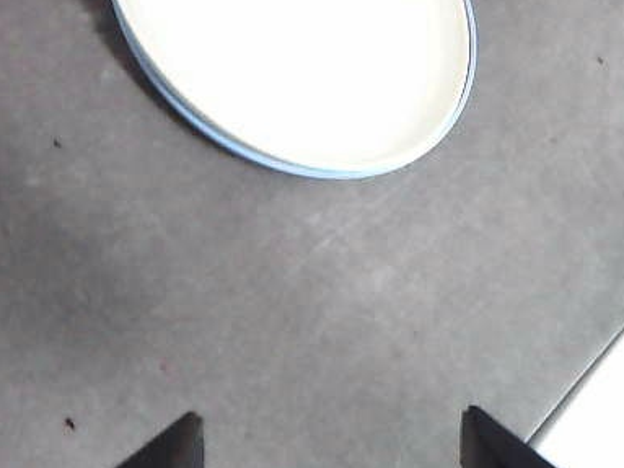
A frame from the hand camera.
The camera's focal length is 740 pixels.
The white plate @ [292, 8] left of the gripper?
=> Yep.
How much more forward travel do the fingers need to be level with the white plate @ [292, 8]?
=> About 31.7 centimetres, forward only.
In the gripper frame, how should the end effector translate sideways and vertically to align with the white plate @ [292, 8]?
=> Move the gripper 2.4 centimetres left and 5.5 centimetres up.
